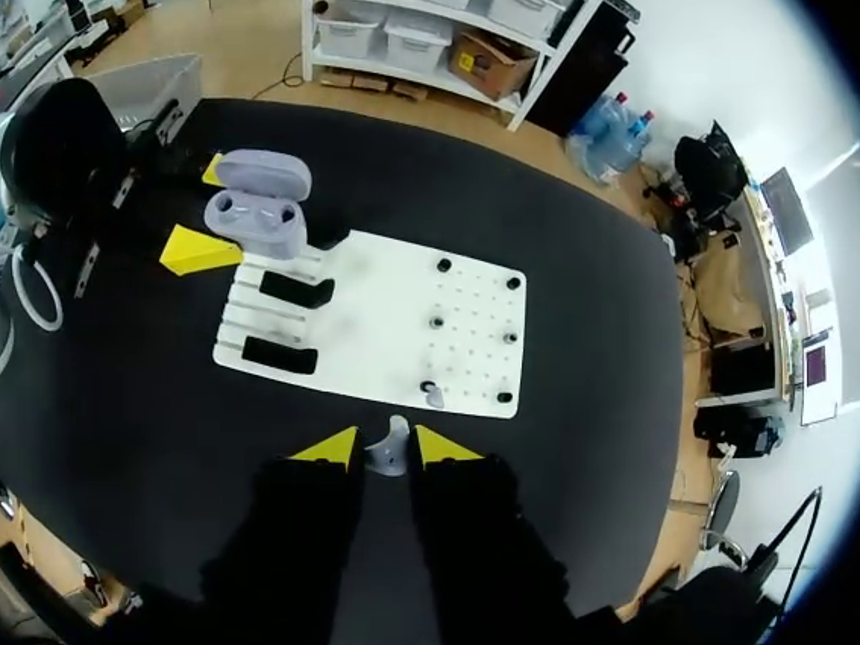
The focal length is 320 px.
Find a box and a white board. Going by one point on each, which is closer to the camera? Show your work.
Box: at (492, 62), depth ≈ 110.3 cm
White board: at (376, 339), depth ≈ 29.1 cm
Depths: 29.1 < 110.3
Closer to the camera: white board
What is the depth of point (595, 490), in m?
0.296
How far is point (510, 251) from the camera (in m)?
0.353
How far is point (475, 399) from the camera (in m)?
0.294
